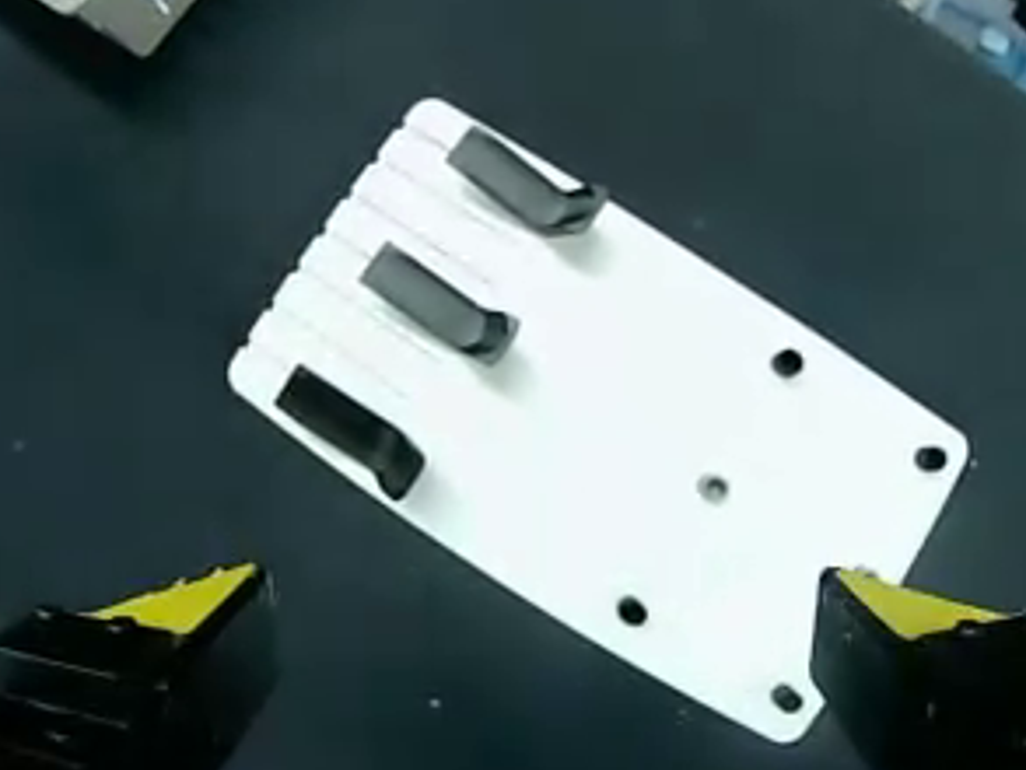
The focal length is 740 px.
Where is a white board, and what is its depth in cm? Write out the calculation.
Pixel: (639, 460)
Edges: (497, 579), (702, 262)
Size in the image = sqrt((702 - 497)^2 + (579 - 262)^2) = 378 px
Physical size ≈ 15.9 cm
Depth = focal length * physical size / size in the image = 740 * 15.9 / 378 = 31.1 cm
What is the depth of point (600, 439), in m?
0.30
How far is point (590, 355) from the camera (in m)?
0.30
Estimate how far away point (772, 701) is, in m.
0.27
